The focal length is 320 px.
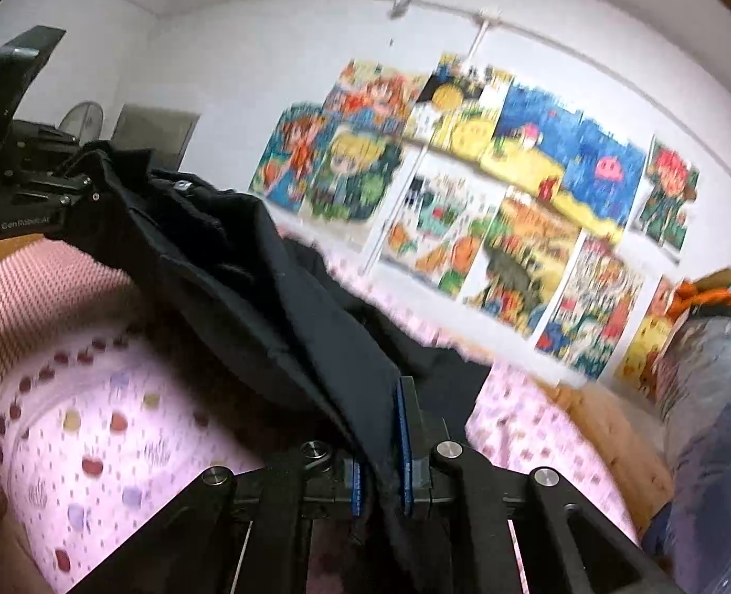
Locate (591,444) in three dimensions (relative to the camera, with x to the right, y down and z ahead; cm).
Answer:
(52.9, 34.7, 56.4)

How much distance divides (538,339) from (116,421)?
38.68 inches

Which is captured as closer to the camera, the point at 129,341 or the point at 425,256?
the point at 129,341

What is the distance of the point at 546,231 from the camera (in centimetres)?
81.6

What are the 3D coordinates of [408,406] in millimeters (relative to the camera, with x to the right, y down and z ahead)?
(14, 35, 99)

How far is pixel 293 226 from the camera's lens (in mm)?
1053

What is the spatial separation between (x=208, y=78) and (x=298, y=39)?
0.486 m

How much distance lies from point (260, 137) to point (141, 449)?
114.7 centimetres

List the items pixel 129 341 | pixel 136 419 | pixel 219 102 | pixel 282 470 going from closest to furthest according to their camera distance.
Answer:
pixel 282 470, pixel 136 419, pixel 129 341, pixel 219 102

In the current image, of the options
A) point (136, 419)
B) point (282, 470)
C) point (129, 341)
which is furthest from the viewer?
point (129, 341)

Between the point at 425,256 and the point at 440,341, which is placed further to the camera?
the point at 425,256

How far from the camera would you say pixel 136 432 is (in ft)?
0.682

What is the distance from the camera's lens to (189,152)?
1.183 meters

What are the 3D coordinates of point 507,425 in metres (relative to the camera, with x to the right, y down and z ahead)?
(0.230, 0.210, 0.461)

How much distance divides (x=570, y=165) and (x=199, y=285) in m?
1.007

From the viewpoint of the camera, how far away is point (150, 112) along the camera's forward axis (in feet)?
4.135

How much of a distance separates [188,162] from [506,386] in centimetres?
145.5

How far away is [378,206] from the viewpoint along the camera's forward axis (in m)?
0.960

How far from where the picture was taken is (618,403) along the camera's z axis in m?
0.648

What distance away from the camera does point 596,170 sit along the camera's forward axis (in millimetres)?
734

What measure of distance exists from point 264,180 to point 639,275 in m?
1.301

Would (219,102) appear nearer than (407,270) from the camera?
No

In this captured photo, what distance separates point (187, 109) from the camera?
1.171 metres
